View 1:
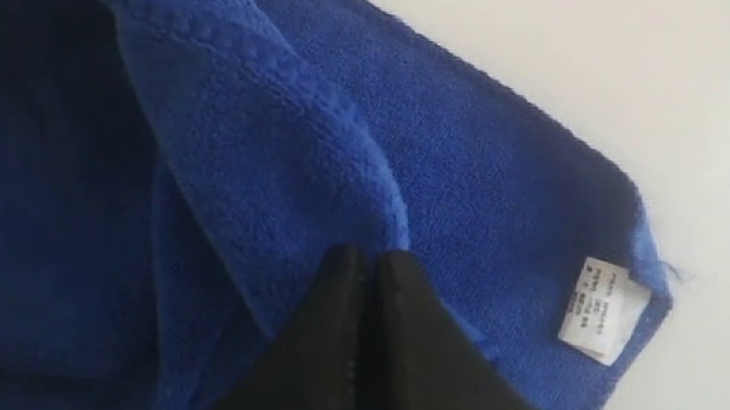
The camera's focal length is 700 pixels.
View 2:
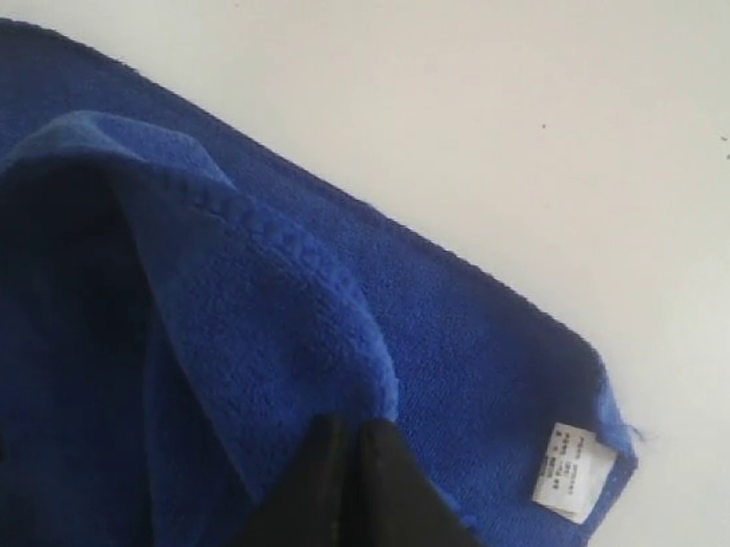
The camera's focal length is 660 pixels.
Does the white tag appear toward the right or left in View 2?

right

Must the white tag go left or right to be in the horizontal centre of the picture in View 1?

left

